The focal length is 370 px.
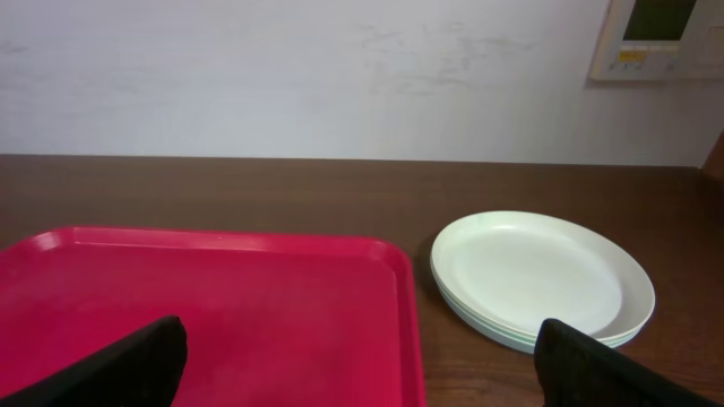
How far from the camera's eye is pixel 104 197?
502 millimetres

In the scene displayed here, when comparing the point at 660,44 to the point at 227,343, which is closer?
the point at 227,343

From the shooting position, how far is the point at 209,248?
0.398 meters

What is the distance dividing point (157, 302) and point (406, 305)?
22.4 cm

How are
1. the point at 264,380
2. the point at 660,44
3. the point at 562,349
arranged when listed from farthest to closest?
the point at 660,44
the point at 264,380
the point at 562,349

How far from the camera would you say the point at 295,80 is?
1.862 feet

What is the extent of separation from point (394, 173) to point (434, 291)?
10.39 inches

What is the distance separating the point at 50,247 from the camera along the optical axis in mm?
396

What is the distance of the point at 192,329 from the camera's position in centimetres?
30.5

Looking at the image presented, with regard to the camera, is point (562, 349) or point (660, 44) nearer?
point (562, 349)

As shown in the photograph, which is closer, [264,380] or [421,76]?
[264,380]

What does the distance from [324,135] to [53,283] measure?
0.400 meters

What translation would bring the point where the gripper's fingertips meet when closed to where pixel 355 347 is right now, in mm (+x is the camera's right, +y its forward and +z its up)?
(-2, 196, -81)

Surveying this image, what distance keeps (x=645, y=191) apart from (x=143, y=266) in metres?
0.677

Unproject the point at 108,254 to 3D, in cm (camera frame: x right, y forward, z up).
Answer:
(-26.8, 38.9, -5.7)

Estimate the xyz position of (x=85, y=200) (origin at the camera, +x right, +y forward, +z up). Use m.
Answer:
(-0.372, 0.495, 0.002)

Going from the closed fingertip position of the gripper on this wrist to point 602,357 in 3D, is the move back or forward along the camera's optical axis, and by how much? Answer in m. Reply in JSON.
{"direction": "back", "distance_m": 0.024}

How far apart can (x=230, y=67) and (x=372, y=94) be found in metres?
0.222

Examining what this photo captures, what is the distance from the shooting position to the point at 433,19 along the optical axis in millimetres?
523

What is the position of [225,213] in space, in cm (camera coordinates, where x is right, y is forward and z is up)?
(-17.0, 46.9, -1.4)

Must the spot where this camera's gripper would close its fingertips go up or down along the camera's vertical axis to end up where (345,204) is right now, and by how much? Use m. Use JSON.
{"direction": "up", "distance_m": 0.032}

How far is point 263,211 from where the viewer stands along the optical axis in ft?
1.553

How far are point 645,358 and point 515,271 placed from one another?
119 millimetres

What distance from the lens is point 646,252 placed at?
410 mm

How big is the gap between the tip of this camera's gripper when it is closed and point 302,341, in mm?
220

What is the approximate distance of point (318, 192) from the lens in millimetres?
522

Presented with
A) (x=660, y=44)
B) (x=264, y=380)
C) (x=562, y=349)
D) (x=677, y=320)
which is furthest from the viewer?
(x=660, y=44)
